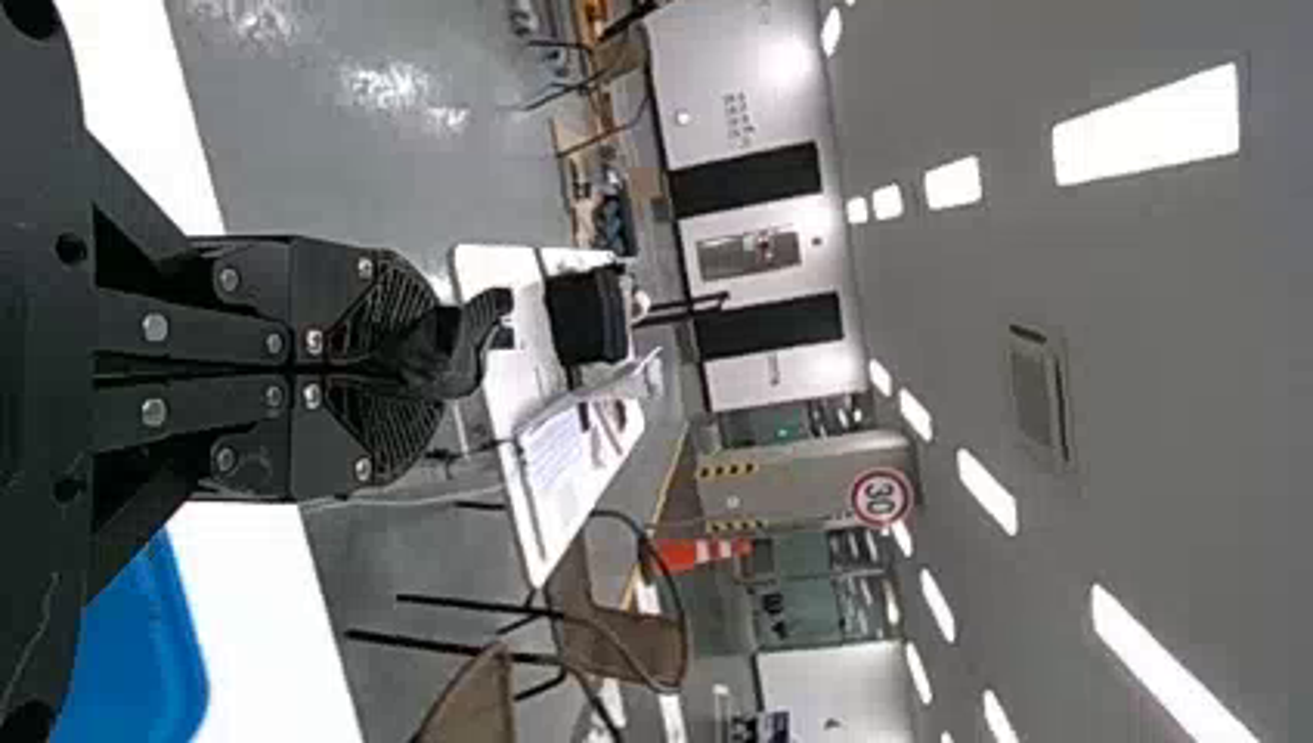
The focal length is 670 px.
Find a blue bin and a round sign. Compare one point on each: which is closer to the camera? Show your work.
Blue bin: at (137, 695), depth ≈ 33.7 cm
Round sign: at (881, 487), depth ≈ 508.8 cm
Depths: 33.7 < 508.8
Answer: blue bin
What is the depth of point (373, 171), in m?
2.312
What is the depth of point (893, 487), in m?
5.081
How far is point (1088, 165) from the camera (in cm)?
299.6
